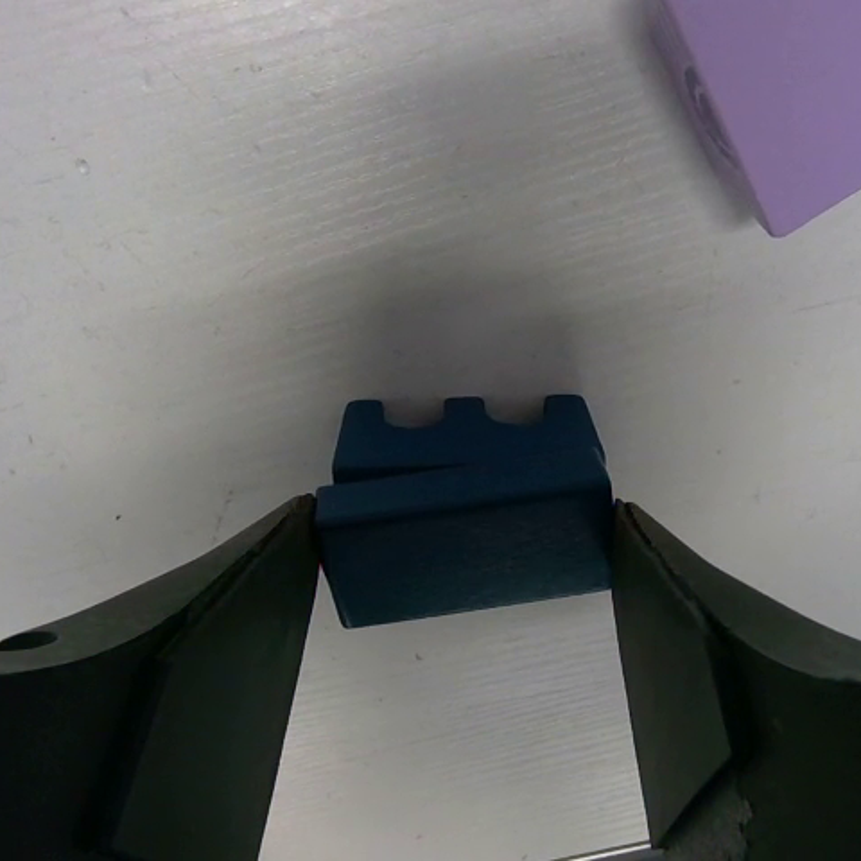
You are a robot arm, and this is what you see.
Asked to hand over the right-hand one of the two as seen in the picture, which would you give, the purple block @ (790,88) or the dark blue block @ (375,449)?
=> the purple block
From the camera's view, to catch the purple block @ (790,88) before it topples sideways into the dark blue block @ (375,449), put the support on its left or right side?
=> left
